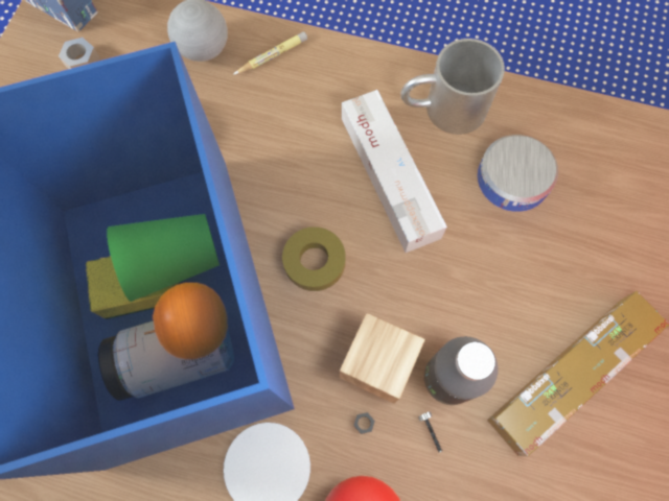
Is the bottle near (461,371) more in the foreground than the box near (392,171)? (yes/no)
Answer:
yes
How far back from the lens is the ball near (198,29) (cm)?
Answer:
68.5 centimeters
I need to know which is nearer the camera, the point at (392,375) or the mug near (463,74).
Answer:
the point at (392,375)
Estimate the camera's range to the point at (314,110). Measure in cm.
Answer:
72.1 centimeters
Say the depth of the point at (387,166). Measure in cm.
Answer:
65.2 centimeters
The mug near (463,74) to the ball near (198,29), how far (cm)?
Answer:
32.1 centimeters
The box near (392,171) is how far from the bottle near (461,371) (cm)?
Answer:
24.9 centimeters
